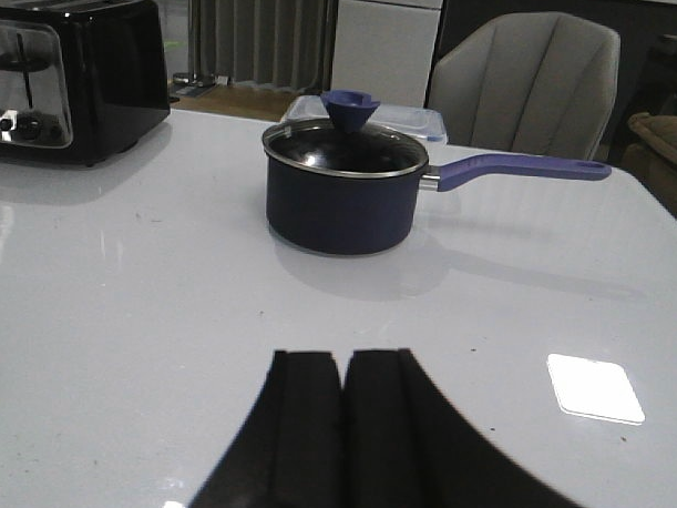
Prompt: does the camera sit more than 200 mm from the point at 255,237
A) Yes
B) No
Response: A) Yes

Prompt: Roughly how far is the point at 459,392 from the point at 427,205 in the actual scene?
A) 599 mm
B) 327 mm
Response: B) 327 mm

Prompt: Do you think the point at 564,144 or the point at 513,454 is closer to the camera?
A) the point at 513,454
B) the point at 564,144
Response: A) the point at 513,454

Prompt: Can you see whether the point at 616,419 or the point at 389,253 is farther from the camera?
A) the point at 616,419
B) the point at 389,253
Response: B) the point at 389,253

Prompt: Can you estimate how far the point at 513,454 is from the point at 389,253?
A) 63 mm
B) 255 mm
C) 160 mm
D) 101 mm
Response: B) 255 mm

